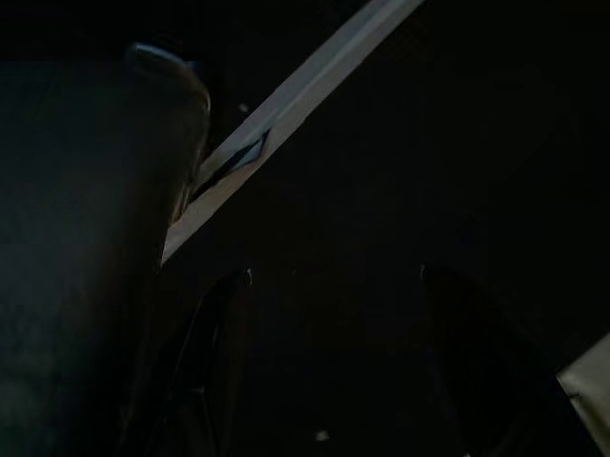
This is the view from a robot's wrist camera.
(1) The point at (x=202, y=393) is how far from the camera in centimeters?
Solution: 6.7 centimetres
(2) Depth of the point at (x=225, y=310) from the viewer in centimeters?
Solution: 8.4 centimetres
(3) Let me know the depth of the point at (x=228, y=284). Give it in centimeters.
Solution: 9.7 centimetres
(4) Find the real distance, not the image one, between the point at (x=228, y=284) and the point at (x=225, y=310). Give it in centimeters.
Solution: 1.4 centimetres
